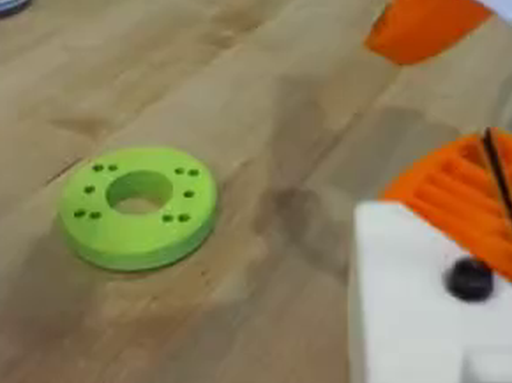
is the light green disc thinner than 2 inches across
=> no
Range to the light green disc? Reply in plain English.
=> The light green disc has a depth from the camera of 14 inches.
